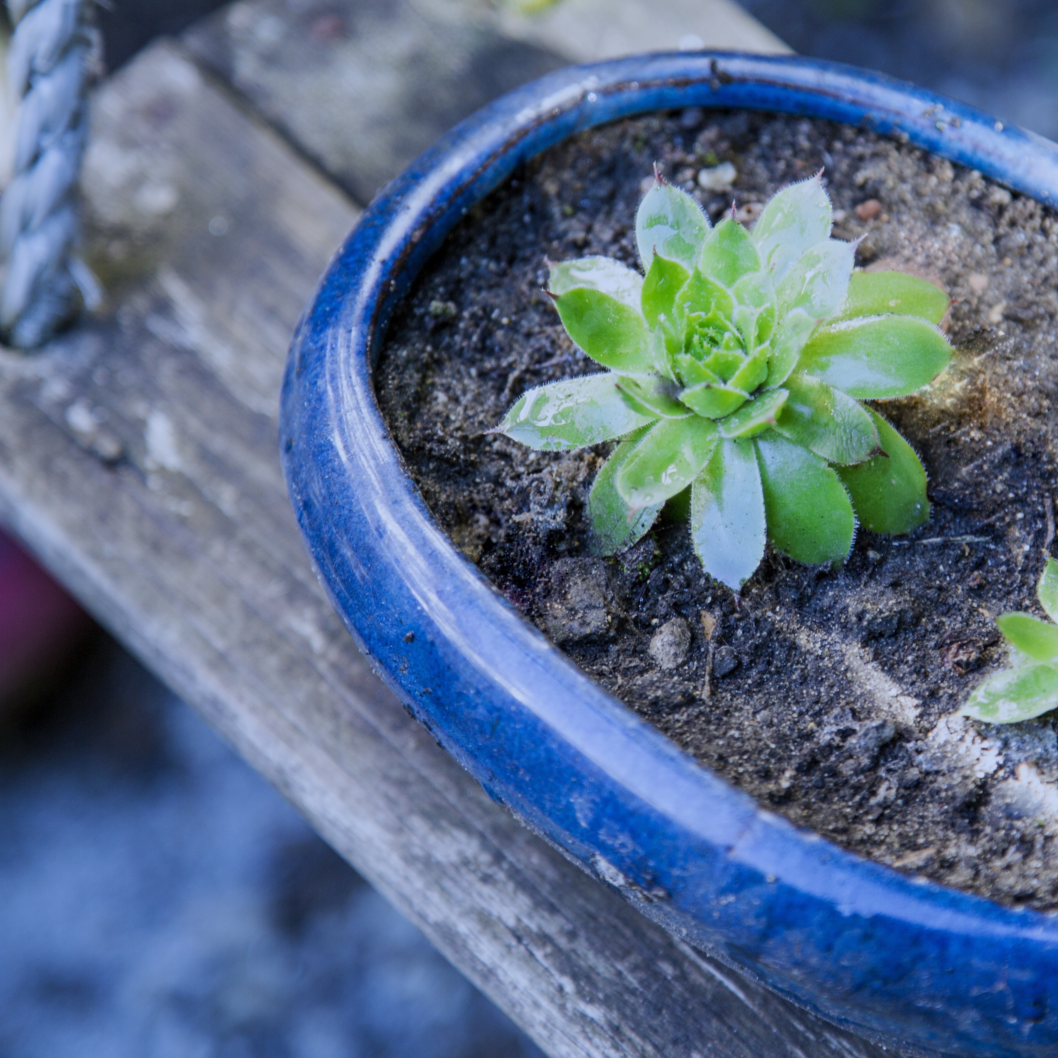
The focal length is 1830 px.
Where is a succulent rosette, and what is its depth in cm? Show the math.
Pixel: (743, 384)
Edge pixels: (569, 334), (920, 462)
Apparent size = sqrt((920 - 569)^2 + (462 - 334)^2) = 374 px
Actual size: about 6.6 cm
Distance from the camera = focal length * actual size / apparent size = 1830 * 6.6 / 374 = 32.3 cm
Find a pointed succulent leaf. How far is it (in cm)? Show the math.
Pixel: (572, 414)
Edge pixels: (500, 423), (656, 418)
Apparent size = sqrt((656 - 500)^2 + (423 - 418)^2) = 156 px
Actual size: about 2.8 cm
Distance from the camera = focal length * actual size / apparent size = 1830 * 2.8 / 156 = 32.8 cm
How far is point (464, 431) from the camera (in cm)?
34.7
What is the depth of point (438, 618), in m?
0.31
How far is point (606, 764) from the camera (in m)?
0.29
